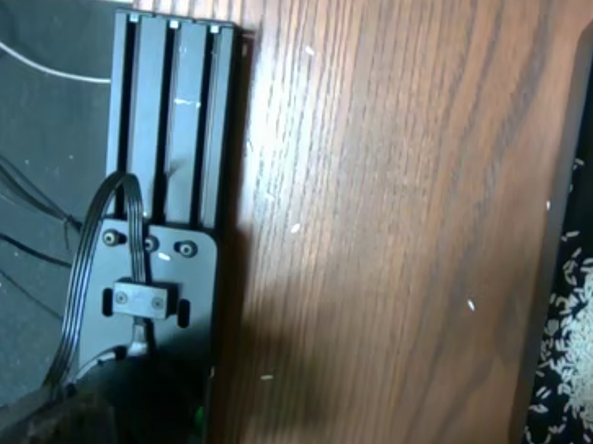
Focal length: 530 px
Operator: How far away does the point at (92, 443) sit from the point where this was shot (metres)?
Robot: about 0.092 m
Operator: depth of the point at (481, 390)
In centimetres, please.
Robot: about 29.8 cm
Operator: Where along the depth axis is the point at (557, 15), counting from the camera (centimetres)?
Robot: about 26.0 cm
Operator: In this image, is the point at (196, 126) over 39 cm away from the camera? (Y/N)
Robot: N
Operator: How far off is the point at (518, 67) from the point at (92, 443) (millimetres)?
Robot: about 259 mm
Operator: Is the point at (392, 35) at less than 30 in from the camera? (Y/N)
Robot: Y
